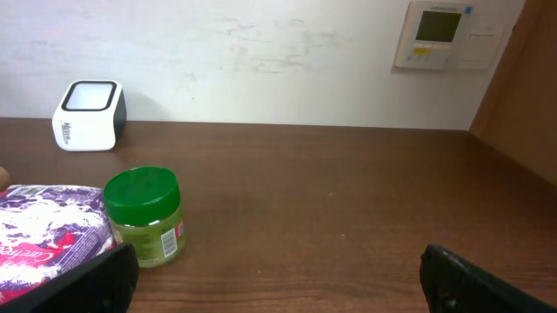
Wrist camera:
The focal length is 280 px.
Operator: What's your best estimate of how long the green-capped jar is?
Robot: 10.0 centimeters.
